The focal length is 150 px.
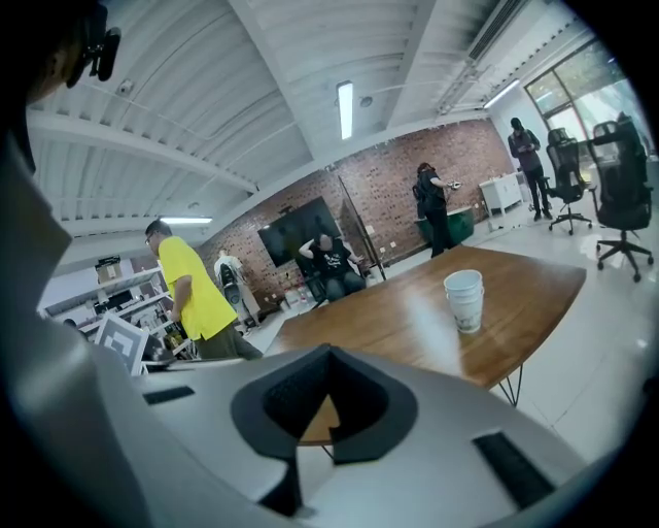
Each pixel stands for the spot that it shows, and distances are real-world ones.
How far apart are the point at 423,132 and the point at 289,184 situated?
3.333 metres

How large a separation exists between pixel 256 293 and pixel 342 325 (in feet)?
11.861

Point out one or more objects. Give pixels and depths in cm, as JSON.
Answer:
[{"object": "nested cups", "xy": [464, 299], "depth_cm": 23.3}]

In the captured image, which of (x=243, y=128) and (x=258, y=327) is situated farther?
(x=258, y=327)

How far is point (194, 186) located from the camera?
2.110 meters

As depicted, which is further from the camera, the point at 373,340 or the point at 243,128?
the point at 243,128

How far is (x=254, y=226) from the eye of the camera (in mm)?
3367

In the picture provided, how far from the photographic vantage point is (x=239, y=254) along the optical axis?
11.551 feet

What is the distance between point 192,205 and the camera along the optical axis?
2075mm

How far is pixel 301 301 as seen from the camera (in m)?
3.078

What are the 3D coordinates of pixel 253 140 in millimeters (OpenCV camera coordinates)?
(-1137, -1876, 1931)

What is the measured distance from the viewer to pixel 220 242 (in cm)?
354.2

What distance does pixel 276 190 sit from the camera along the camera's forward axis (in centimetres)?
318.6

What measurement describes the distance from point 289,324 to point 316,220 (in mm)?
1927

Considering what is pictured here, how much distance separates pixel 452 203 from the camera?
2.816m

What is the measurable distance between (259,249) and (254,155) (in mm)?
1970

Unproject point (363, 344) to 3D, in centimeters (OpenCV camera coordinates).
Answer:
(10.1, 22.8, 39.2)

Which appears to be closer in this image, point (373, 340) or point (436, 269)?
point (373, 340)
